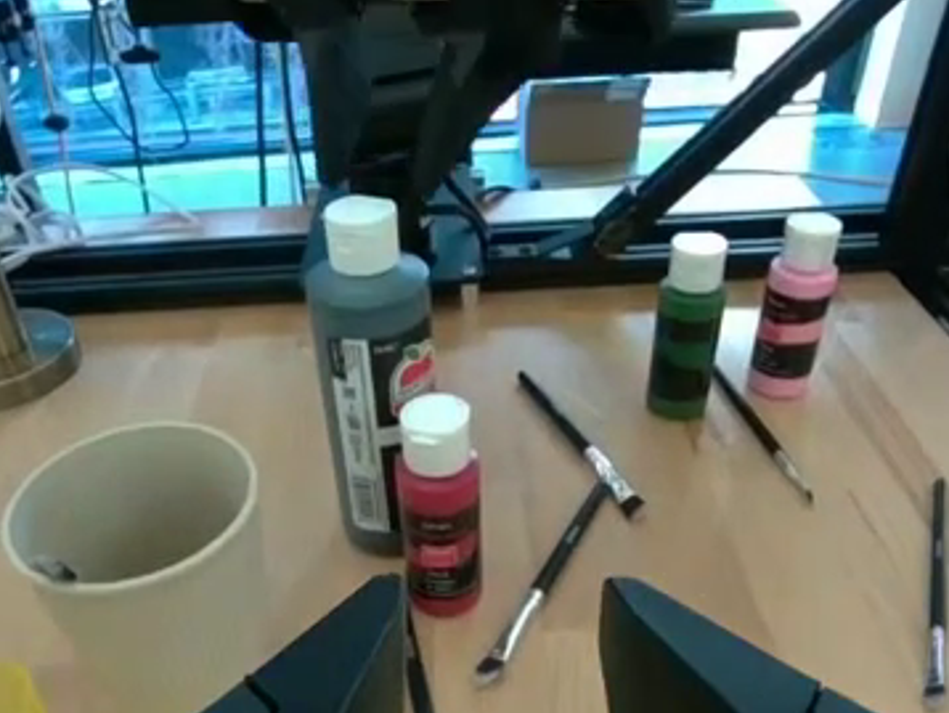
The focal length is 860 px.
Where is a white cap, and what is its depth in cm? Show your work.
Pixel: (441, 414)
Edge pixels: (436, 393), (436, 475)
Size in pixels = 475 − 393 = 82 px
Real size ≈ 3.2 cm
Distance from the camera = focal length × real size / size in pixels = 860 × 3.2 / 82 = 33.6 cm
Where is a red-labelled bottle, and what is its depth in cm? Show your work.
Pixel: (441, 478)
Edge pixels: (401, 504), (478, 504)
Size in pixels = 478 − 401 = 77 px
Real size ≈ 3.0 cm
Distance from the camera = focal length × real size / size in pixels = 860 × 3.0 / 77 = 33.5 cm
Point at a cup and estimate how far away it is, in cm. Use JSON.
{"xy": [133, 510], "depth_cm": 32.3}
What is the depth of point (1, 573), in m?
0.415
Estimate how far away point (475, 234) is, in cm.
60.7
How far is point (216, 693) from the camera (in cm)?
31.0
